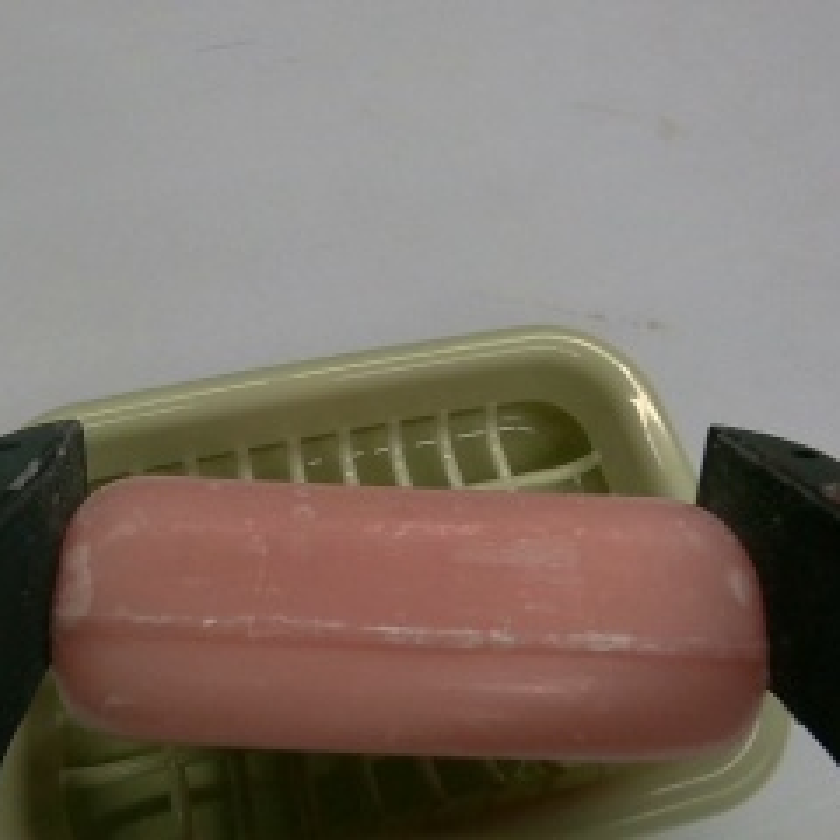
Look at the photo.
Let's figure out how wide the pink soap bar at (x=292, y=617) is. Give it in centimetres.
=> 2.7 cm
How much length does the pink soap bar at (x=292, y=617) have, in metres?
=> 0.073 m
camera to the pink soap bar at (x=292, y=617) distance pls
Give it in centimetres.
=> 7.6 cm
